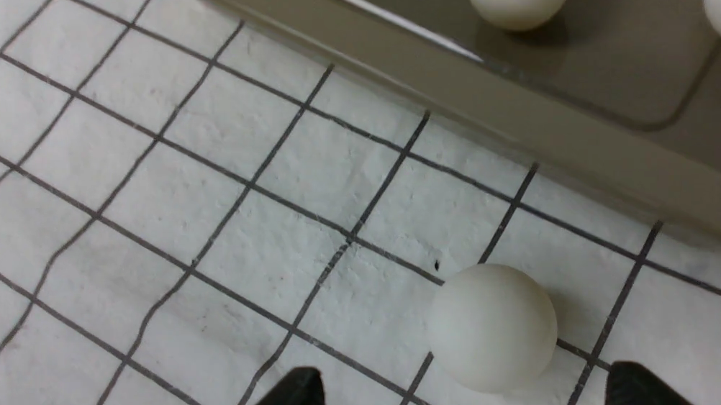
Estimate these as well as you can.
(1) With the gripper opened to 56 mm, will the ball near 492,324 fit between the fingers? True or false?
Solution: True
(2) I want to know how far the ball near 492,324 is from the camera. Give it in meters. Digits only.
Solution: 0.187
